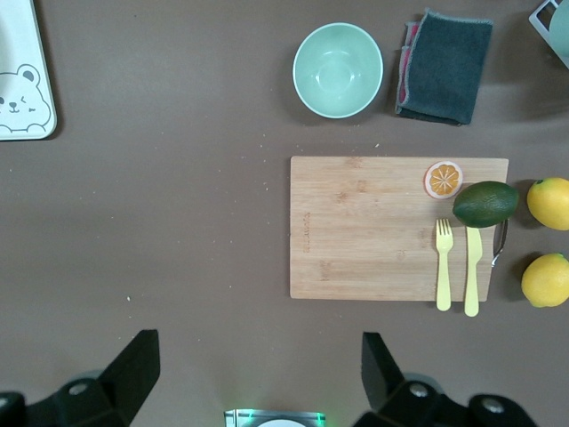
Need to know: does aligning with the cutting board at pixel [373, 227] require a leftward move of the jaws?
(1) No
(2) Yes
1

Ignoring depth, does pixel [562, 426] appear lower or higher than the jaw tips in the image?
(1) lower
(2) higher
1

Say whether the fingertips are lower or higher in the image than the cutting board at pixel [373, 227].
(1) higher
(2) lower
2

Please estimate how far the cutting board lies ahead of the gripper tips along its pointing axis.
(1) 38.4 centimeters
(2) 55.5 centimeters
1

